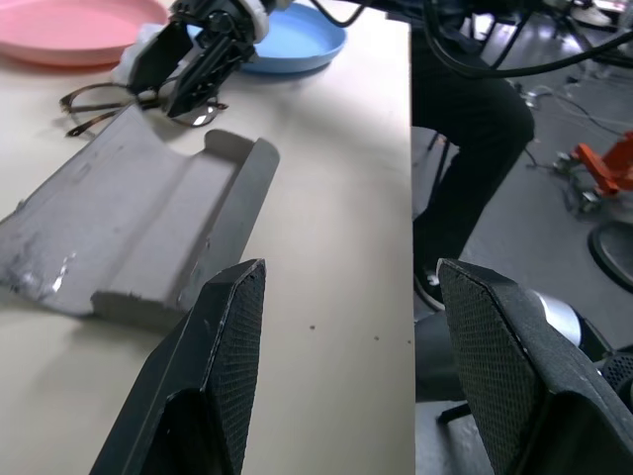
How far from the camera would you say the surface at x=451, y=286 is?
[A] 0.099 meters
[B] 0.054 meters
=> [A]
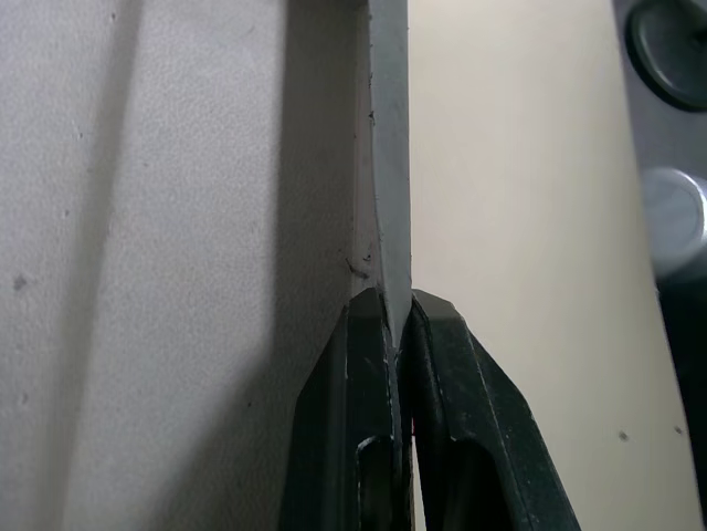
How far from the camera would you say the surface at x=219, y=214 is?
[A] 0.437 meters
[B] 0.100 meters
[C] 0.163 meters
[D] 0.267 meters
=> [B]
